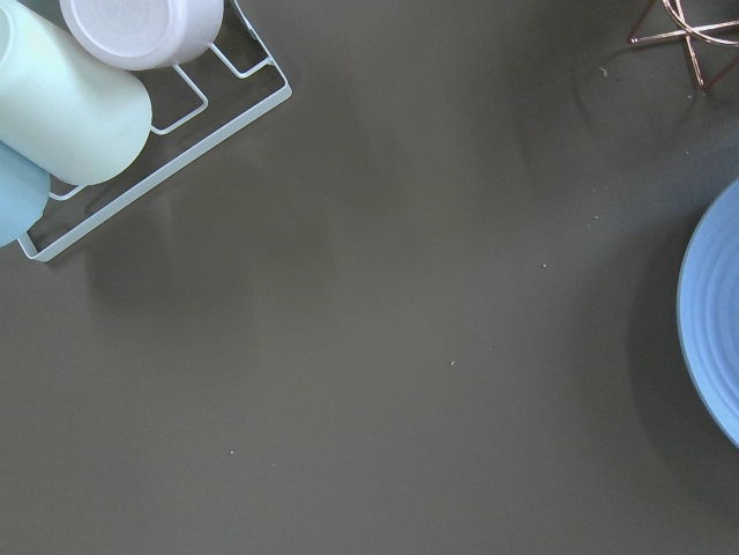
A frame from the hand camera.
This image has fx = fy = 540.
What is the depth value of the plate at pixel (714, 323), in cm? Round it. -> About 34cm.
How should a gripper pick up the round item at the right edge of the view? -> Move so more of it is in view, then grip it gently by the rim and keep it level.
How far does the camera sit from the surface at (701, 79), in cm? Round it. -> Depth: 37cm.
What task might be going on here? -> Possibly sorting or racking dishes
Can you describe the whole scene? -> A dark grey surface is seen from above, mostly bare apart from a few small specks. Pastel cup-like items rest in a white wire rack at the top left, and part of a ridged blue dish shows at the right edge. A piece of copper-coloured wire frame is at the top right.
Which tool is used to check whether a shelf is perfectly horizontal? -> A spirit level
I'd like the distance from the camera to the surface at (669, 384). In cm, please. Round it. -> It's roughly 35cm from the lens.
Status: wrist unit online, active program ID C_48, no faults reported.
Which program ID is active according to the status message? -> C_48
